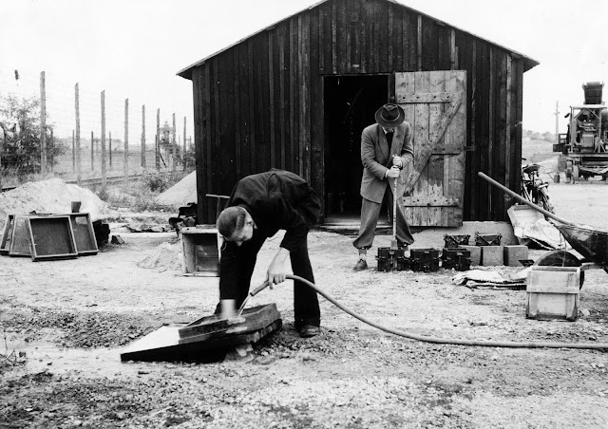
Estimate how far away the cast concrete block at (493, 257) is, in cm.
946.9
